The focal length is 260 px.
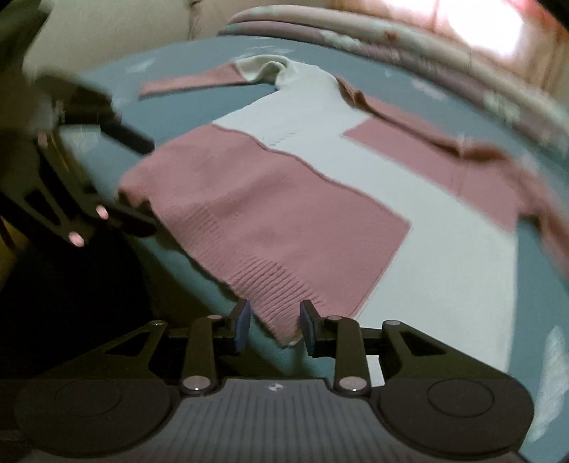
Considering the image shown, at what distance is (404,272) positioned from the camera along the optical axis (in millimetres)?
205

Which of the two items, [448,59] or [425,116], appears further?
[448,59]

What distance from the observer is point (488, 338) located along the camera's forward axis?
0.164 meters

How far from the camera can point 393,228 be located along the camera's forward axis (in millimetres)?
235

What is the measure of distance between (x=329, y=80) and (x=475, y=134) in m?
0.377

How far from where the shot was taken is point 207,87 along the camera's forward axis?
1.472 feet

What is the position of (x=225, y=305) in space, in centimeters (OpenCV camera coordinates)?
(-3.7, 4.5, 19.1)

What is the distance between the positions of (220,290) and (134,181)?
0.165 m

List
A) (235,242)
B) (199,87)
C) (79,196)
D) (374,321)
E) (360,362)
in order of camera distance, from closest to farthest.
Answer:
(360,362)
(79,196)
(374,321)
(235,242)
(199,87)

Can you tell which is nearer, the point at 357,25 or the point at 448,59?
the point at 448,59

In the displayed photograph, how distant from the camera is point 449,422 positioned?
0.122 feet

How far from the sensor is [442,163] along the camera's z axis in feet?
1.070

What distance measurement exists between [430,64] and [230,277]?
41.59 inches

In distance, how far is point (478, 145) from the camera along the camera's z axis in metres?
0.325

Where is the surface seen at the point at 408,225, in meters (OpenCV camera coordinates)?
(0.130, -0.018, 0.238)

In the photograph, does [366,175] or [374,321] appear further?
[366,175]

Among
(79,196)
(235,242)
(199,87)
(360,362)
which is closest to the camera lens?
(360,362)

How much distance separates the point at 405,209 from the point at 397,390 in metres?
0.237

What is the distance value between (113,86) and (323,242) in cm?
68.2

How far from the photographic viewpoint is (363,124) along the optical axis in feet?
1.226

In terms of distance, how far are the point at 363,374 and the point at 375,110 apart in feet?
1.508

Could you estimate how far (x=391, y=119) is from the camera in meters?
0.389

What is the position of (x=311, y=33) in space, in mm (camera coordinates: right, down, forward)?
(157, -925, 890)
